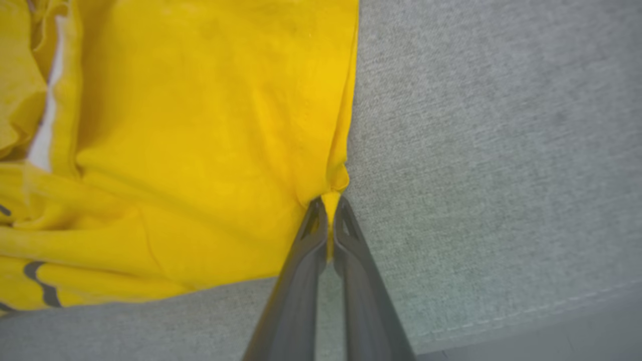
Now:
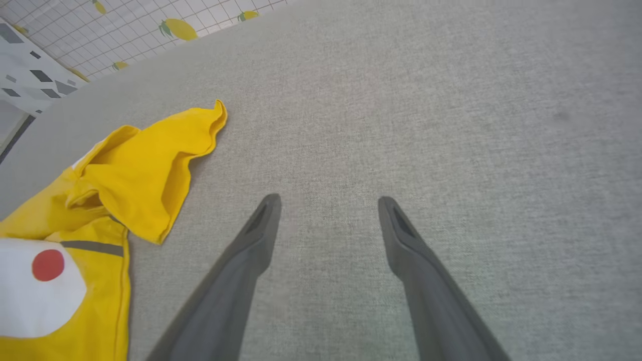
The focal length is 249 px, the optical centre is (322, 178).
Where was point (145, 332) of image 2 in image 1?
out of view
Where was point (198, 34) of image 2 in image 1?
out of view
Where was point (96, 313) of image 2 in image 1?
out of view
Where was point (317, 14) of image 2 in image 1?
out of view
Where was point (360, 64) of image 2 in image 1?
out of view
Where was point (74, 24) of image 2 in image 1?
out of view
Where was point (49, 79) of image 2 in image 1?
out of view
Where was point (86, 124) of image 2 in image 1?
out of view
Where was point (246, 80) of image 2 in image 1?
out of view
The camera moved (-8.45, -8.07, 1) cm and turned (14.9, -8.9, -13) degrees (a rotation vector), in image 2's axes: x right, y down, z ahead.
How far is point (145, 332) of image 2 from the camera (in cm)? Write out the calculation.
In image 1: out of view, so can't triangulate
Estimated depth ≈ 15.5 cm
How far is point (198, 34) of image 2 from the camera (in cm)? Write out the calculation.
In image 1: out of view, so can't triangulate
Estimated depth ≈ 81.3 cm
